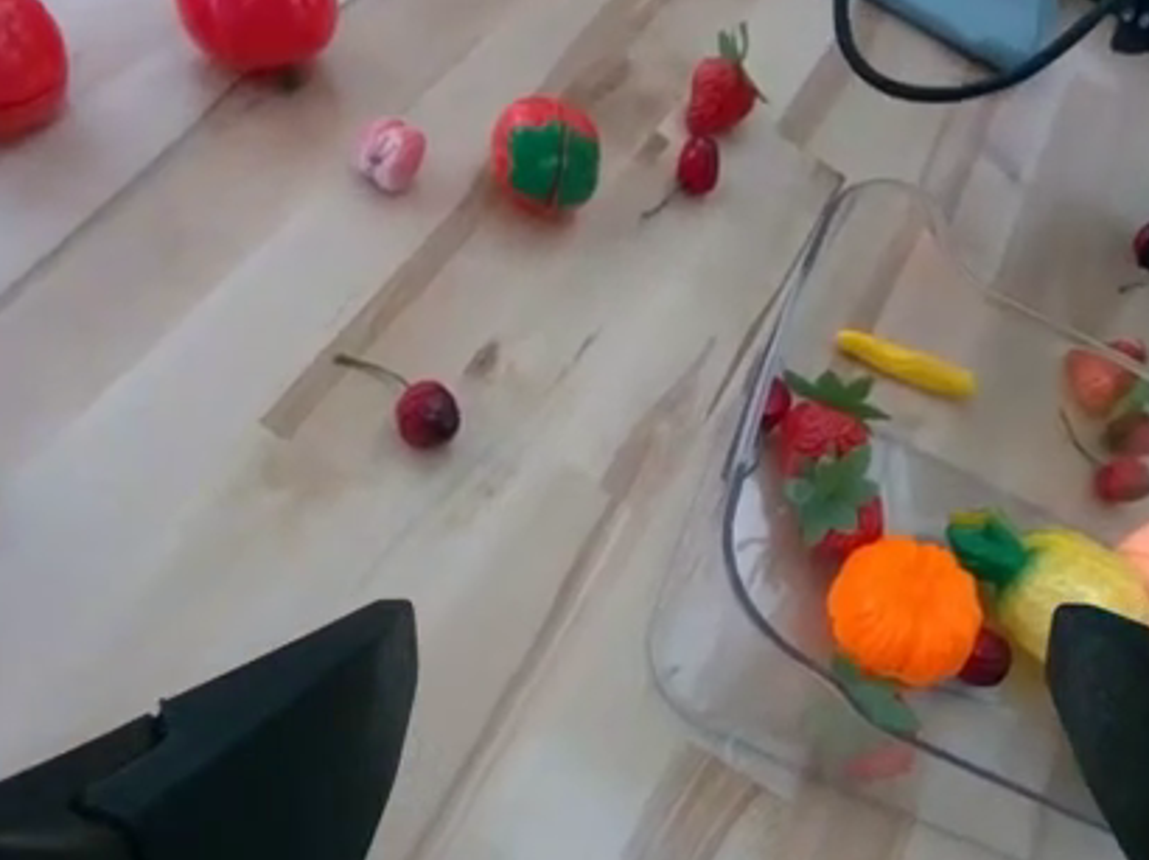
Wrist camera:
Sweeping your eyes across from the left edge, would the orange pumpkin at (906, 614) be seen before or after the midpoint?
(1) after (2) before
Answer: 1
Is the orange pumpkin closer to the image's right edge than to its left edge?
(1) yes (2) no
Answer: 1
